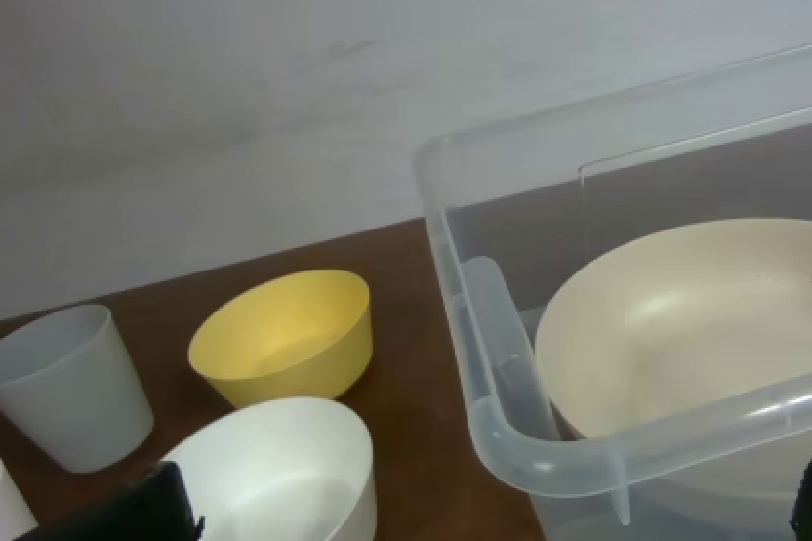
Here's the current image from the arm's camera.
**What's the depth to the yellow bowl near (285,342)? Give it in millimeters. Roughly is fine. Format: JSON**
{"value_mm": 446}

**What is the separation between the fingertips and the white bowl near (276,463)? Give it in millimeters. Roughly is fine. Format: JSON**
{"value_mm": 281}

**side-to-side offset of the yellow bowl near (285,342) from fingertips
Give it in millimeters. Roughly is fine. Format: JSON Use signs: + is left.**
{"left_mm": 153}

